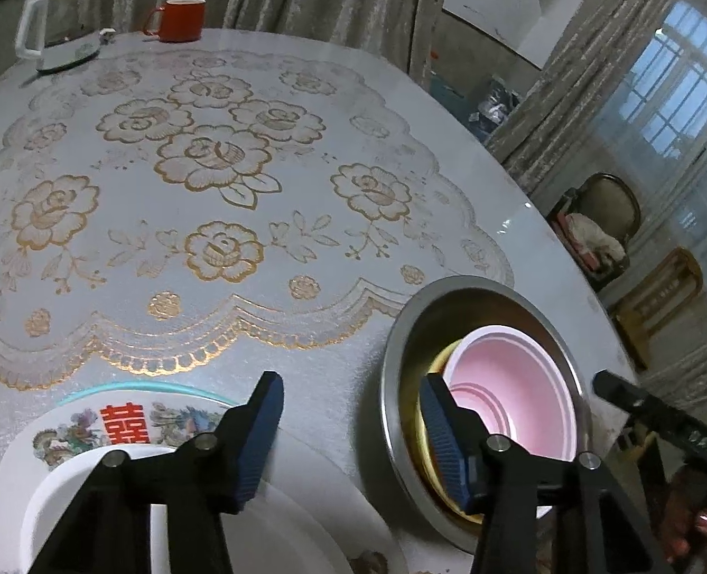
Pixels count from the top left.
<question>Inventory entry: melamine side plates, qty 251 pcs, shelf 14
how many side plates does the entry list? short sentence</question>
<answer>The entry lists 251 pcs of melamine side plates.</answer>
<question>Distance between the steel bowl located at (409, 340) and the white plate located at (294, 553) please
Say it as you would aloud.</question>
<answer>one hundred fourteen millimetres</answer>
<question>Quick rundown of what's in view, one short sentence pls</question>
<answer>A table with a floral-patterned cover, plates, nested bowls, a mug, chairs, curtains and black gripper fingers.</answer>
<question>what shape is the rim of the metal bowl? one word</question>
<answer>Round</answer>
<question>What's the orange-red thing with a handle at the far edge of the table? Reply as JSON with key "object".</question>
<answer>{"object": "mug"}</answer>
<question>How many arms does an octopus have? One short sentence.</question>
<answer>An octopus has eight arms.</answer>
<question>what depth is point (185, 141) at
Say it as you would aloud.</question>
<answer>two hundred fifty-four millimetres</answer>
